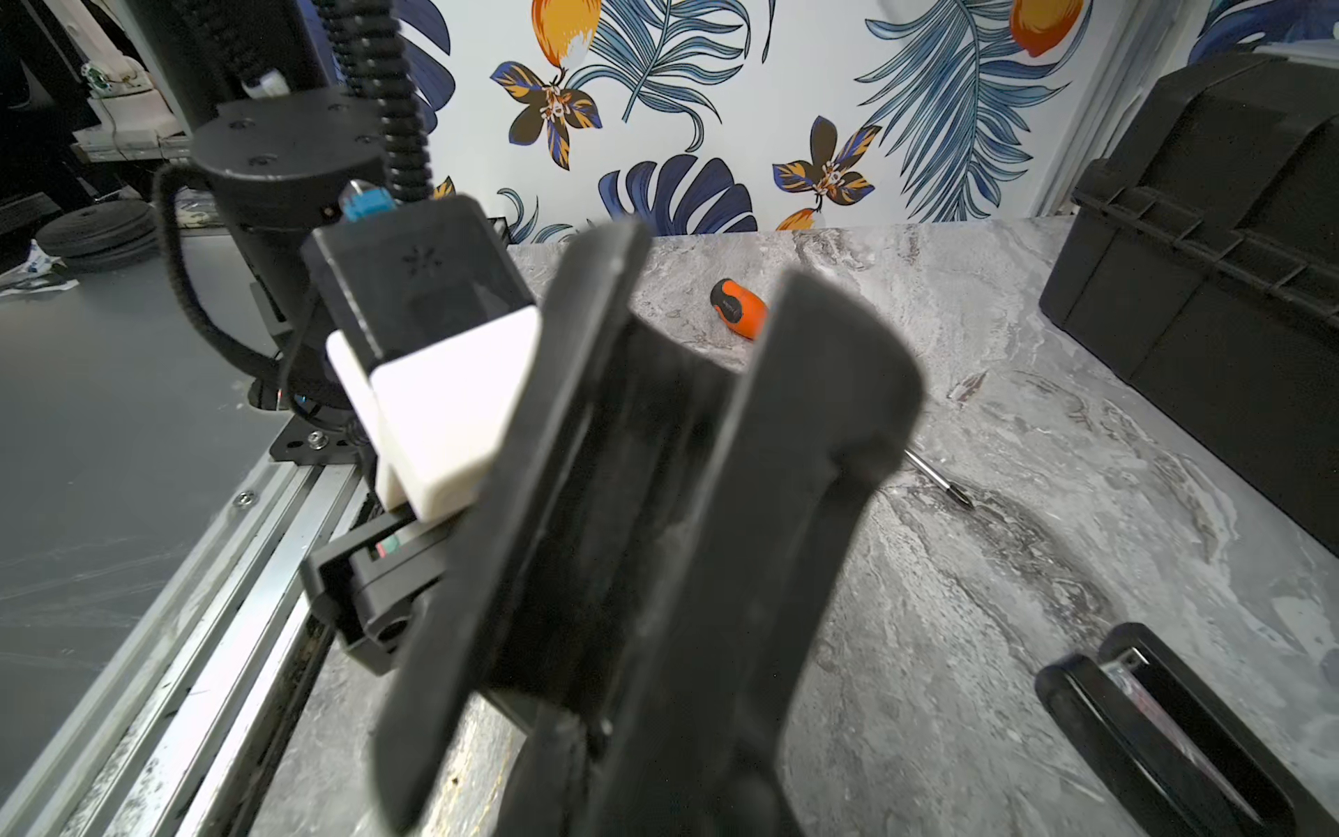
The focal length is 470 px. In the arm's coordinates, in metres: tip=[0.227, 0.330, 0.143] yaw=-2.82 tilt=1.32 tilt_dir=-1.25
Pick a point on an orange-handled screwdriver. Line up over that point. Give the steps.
Orange-handled screwdriver: at (736, 303)
Spot straight below the gripper: (653, 831)
Error right in the image ~ 0.074 m
Error up in the image ~ 0.336 m
Image right, in the arm's axes = (cos(yaw), sin(yaw)) = (cos(-2.82), sin(-2.82)) = (-0.949, -0.316)
Image up, in the arm's axes = (-sin(yaw), cos(yaw)) = (0.316, -0.949)
Move = error right * image right + error up * image up = 0.074 * (-0.949, -0.316) + 0.336 * (0.316, -0.949) = (0.036, -0.342) m
Target = tip + move = (0.227, 0.330) + (0.036, -0.342) = (0.263, -0.012) m
Distance to move = sqrt(0.036**2 + (-0.342)**2) = 0.344 m
Lined up before moving (within 0.02 m)? 0.344 >= 0.02, so no
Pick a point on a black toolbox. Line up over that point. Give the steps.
Black toolbox: at (1192, 286)
Spot straight below the gripper: (653, 831)
Error right in the image ~ 0.350 m
Error up in the image ~ 0.242 m
Image right, in the arm's axes = (cos(yaw), sin(yaw)) = (cos(-2.82), sin(-2.82)) = (-0.949, -0.316)
Image up, in the arm's axes = (-sin(yaw), cos(yaw)) = (0.316, -0.949)
Move = error right * image right + error up * image up = 0.350 * (-0.949, -0.316) + 0.242 * (0.316, -0.949) = (-0.256, -0.340) m
Target = tip + move = (0.227, 0.330) + (-0.256, -0.340) = (-0.029, -0.010) m
Distance to move = sqrt((-0.256)**2 + (-0.340)**2) = 0.426 m
Lined up before moving (within 0.02 m)? 0.426 >= 0.02, so no
